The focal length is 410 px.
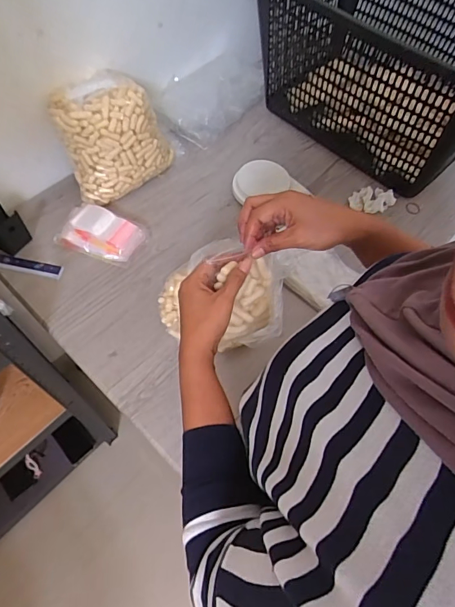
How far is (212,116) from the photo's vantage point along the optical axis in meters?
0.980

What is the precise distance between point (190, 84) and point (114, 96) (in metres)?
0.297

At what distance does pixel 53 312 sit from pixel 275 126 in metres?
0.716

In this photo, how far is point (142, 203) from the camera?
89.9 cm

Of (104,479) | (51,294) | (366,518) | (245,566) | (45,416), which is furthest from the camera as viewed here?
(104,479)

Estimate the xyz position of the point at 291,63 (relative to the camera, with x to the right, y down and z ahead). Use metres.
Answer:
(0.155, -0.582, 1.005)

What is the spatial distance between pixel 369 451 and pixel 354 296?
0.143 metres

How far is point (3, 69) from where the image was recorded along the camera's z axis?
690 millimetres

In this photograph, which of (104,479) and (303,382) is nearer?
(303,382)

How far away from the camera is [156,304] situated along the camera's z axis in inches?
31.02

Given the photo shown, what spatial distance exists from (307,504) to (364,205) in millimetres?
811

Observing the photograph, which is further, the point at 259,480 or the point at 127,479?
the point at 127,479

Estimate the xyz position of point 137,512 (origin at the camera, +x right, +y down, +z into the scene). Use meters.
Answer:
(-0.311, 0.719, 1.429)

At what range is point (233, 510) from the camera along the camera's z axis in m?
0.393

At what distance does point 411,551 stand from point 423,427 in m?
0.057

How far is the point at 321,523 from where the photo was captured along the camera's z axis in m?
0.207

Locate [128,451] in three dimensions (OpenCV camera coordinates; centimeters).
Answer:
(-33.6, 49.9, 140.2)

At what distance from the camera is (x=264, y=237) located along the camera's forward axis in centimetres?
49.1

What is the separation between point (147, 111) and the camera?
0.806 metres

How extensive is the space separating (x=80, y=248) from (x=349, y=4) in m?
1.071

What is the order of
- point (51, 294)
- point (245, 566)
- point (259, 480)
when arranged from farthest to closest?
point (51, 294), point (259, 480), point (245, 566)

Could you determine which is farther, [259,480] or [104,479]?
[104,479]

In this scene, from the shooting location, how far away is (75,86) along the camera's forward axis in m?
0.780
